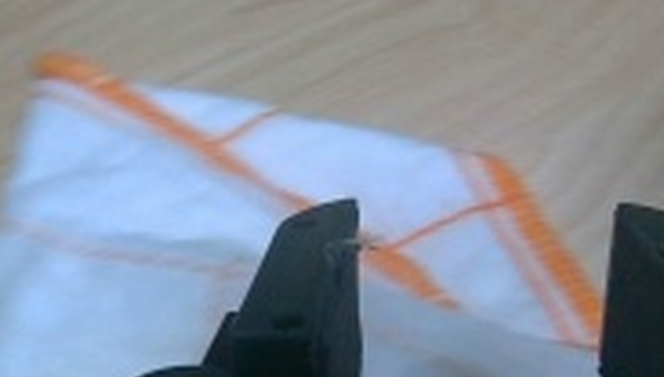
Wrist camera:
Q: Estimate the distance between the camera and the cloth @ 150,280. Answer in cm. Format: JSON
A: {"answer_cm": 16.0}
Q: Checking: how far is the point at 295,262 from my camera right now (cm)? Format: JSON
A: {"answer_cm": 9.1}
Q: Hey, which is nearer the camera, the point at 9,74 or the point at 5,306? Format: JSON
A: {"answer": "point at 5,306"}
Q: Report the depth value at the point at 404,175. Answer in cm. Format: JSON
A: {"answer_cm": 18.9}
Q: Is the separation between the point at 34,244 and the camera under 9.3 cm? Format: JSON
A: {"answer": false}
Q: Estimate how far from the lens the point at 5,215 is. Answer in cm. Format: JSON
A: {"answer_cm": 17.7}
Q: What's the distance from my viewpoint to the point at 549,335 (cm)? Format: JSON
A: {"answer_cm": 16.7}
